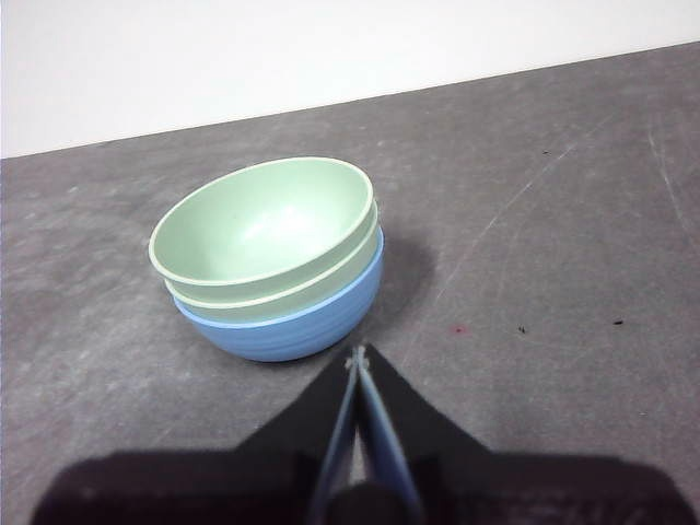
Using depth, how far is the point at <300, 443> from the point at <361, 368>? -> approx 3 cm
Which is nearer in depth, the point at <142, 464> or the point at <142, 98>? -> the point at <142, 464>
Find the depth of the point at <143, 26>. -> Somewhere near 70 cm.
